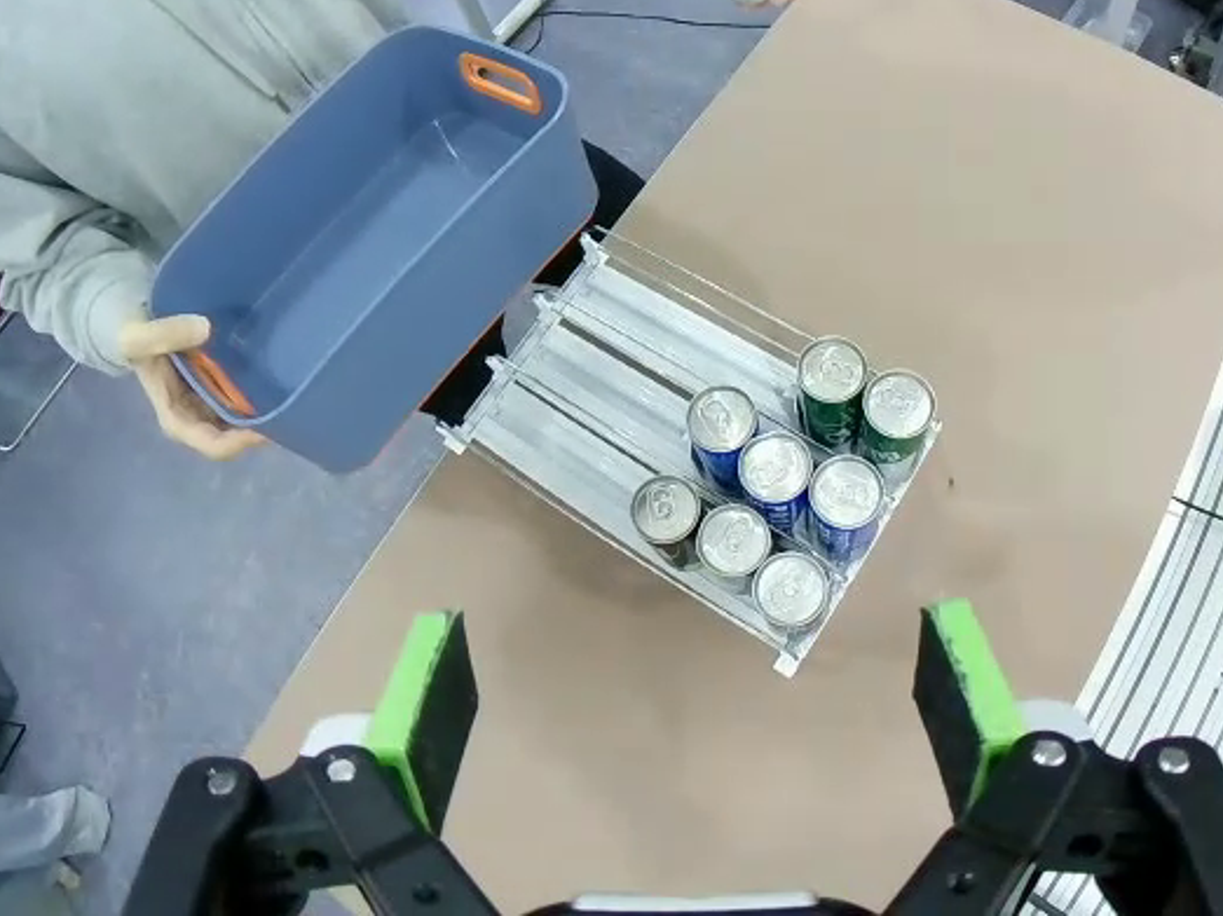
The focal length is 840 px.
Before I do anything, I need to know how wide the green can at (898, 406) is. 4.9 centimetres
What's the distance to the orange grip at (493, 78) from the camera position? 60.1 centimetres
